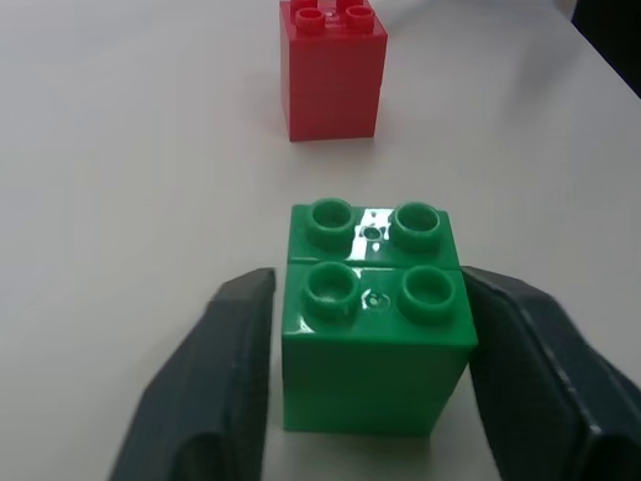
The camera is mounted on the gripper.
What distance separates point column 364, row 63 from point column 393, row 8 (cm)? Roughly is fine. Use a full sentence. The direct distance between point column 364, row 63 and point column 393, row 8 works out to 11 centimeters.
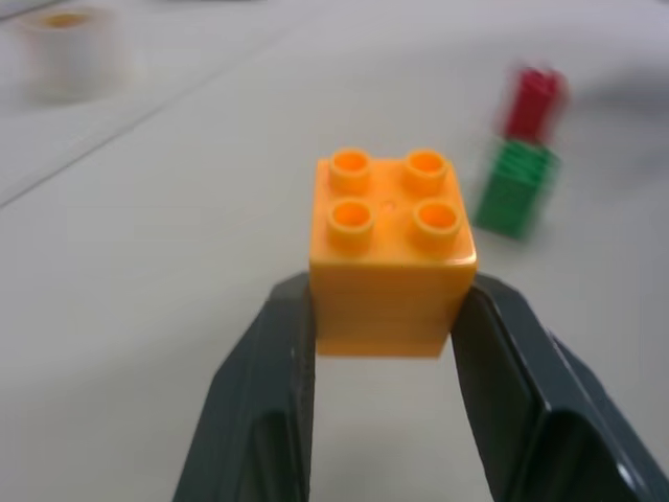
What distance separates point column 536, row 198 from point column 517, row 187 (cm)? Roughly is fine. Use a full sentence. The direct distance between point column 536, row 198 and point column 517, row 187 works out to 1 centimeter.
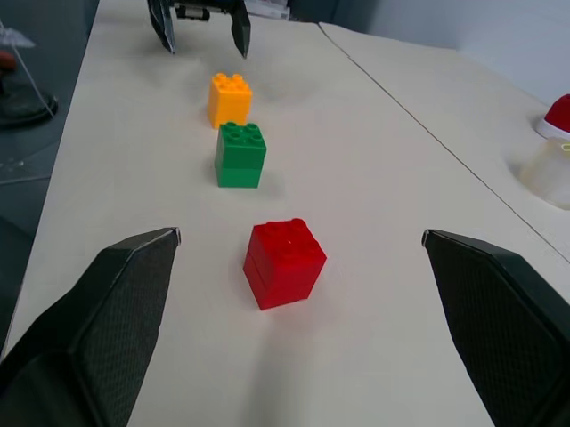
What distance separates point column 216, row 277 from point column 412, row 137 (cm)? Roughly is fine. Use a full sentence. The direct distance between point column 216, row 277 and point column 412, row 137 works out to 31 centimeters.
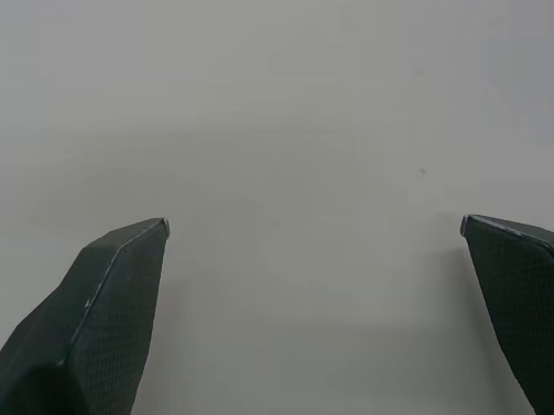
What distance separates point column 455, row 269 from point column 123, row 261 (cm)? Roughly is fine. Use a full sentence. The direct distance between point column 455, row 269 and point column 123, row 261 works out to 7 centimeters.
